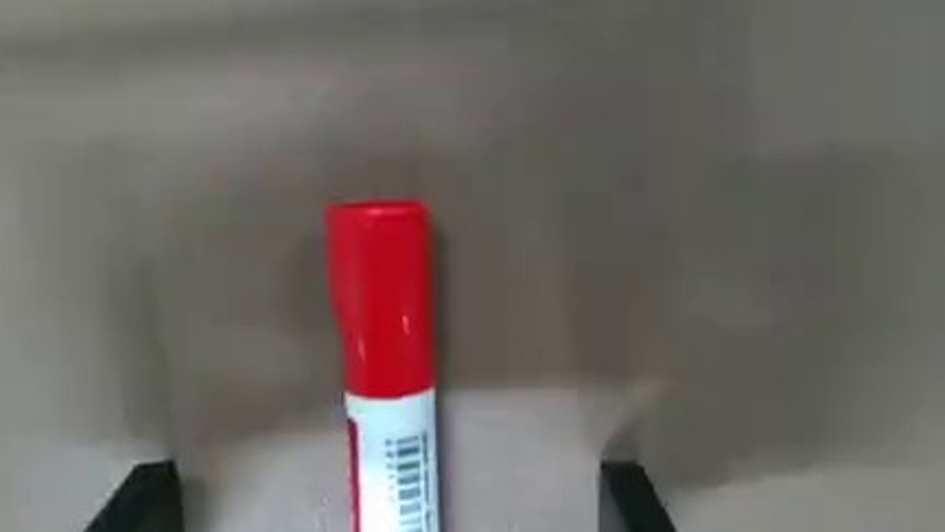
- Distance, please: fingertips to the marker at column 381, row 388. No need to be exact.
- about 3 cm
